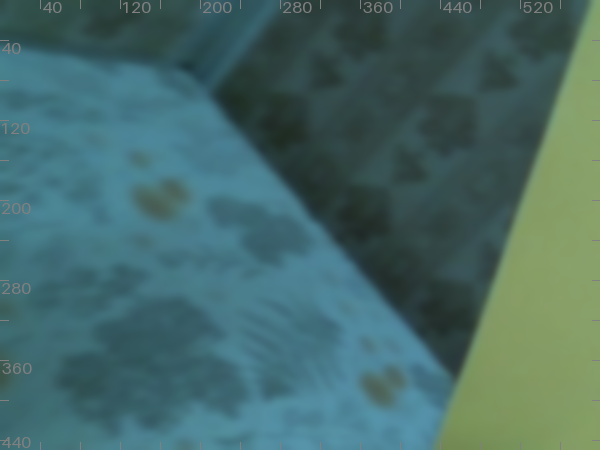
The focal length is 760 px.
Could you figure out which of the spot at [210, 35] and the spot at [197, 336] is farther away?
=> Of the two, the spot at [210, 35] and the spot at [197, 336], the farther is the spot at [210, 35].
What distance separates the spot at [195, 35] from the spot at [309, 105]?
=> The estimated distance from the spot at [309, 105] to the spot at [195, 35] is 14.8 cm.
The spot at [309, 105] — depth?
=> Along the camera's viewing axis, the spot at [309, 105] is 87.6 cm out.
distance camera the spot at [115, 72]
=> The scene depth at the spot at [115, 72] is 75.3 cm.
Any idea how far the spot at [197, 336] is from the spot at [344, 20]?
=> distance from the spot at [197, 336] to the spot at [344, 20] is roughly 44.2 cm
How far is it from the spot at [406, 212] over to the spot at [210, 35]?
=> A straight line from the spot at [406, 212] to the spot at [210, 35] would be 29.5 cm long.
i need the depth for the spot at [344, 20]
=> The distance from the camera to the spot at [344, 20] is 84.6 cm.
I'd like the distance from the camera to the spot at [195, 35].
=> The camera sees the spot at [195, 35] at a depth of 89.7 cm.
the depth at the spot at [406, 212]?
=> The range from the camera to the spot at [406, 212] is 82.9 cm.
